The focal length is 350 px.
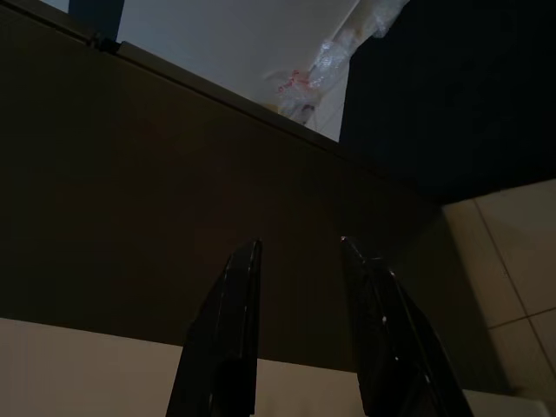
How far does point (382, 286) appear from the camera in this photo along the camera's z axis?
0.265ft

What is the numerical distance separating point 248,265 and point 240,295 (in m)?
0.014

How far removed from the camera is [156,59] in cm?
56.3

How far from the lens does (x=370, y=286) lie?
0.081 meters

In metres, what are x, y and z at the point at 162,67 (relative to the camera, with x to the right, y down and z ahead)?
(-0.188, -0.232, 0.560)

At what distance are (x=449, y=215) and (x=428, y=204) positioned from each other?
59 millimetres

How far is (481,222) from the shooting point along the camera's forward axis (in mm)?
820

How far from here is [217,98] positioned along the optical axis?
23.66 inches

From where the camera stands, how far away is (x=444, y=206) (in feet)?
2.842

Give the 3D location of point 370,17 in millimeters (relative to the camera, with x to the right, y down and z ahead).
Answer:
(284, -594, 1062)

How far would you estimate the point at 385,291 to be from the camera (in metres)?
0.079

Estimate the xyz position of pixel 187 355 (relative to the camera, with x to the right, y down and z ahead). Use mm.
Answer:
(-18, 29, 68)

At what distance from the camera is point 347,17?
1.132 m

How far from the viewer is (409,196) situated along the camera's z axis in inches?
33.03
